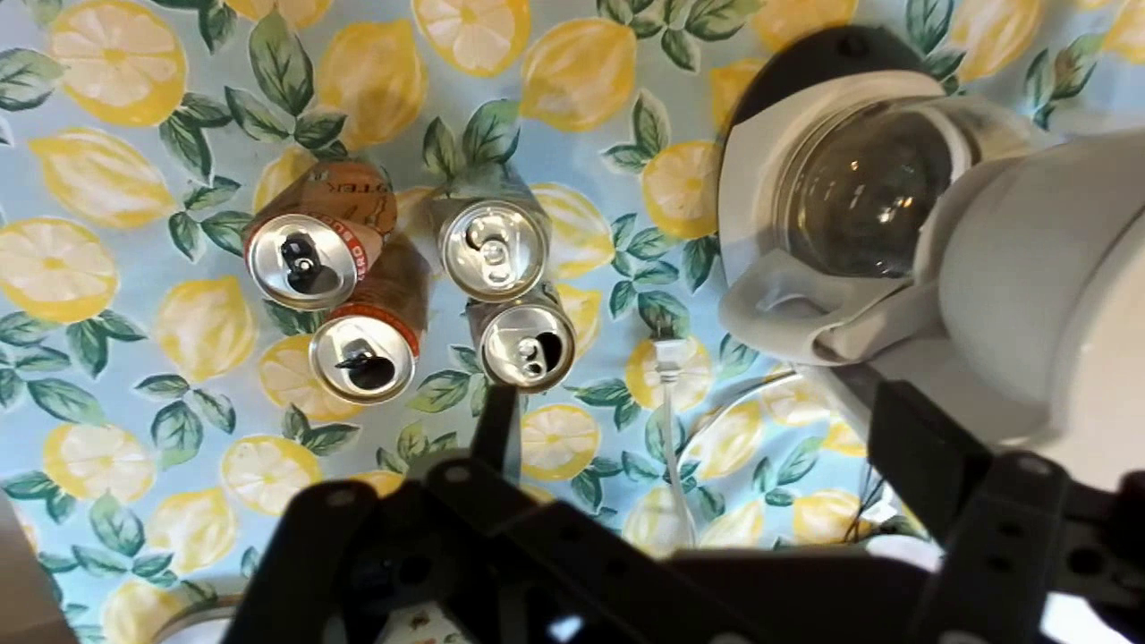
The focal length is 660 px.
(1) In the image, should the grey can at pixel (522, 332) move up or down to reach the lemon cloth at pixel (181, 99)?
Solution: up
(2) From the viewpoint of the camera, is the grey can at pixel (522, 332) to the right or left of the lemon cloth at pixel (181, 99)?
Solution: right
(3) Using the lemon cloth at pixel (181, 99) as the anchor, which vertical direction in the image is the silvery can at pixel (319, 229)? Answer up or down.
Solution: down
